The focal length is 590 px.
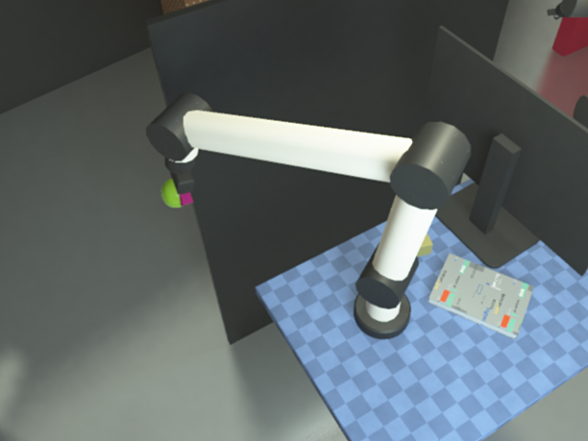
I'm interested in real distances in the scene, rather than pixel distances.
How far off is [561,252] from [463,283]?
0.696 ft

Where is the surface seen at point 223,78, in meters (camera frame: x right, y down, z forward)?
(-0.157, -0.316, 1.317)

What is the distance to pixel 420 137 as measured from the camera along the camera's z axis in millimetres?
866

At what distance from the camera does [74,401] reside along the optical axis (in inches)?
81.88

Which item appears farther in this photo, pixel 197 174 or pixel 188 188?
pixel 197 174

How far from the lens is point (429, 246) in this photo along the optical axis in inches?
52.73

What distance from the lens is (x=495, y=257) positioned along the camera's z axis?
133.9cm

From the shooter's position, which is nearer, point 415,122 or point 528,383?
point 528,383

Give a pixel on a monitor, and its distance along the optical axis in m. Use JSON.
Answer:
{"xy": [524, 164], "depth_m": 1.194}

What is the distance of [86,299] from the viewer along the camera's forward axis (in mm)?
2328

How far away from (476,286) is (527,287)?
11.2 centimetres

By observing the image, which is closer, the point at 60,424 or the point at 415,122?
the point at 415,122

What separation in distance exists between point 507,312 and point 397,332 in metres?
0.241

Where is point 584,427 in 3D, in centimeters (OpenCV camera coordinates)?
(95.5, 67.9, 194.6)

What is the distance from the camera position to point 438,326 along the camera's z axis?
4.106 feet

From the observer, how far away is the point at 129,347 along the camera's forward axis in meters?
2.195

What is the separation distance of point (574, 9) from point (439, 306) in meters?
0.795

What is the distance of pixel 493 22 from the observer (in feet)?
5.462

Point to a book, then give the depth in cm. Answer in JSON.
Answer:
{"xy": [481, 295], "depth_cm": 127.2}
